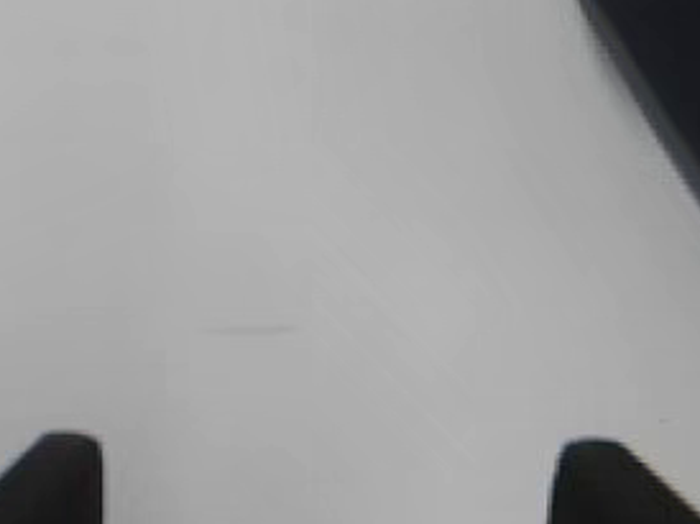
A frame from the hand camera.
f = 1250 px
farther item, the spot at [175, 308] vs the spot at [627, 481]: the spot at [175, 308]
camera range to the spot at [427, 305]: 43.9 centimetres
farthest of the spot at [266, 282] and the spot at [351, 52]: the spot at [351, 52]
depth at the spot at [364, 471]: 39.9 centimetres
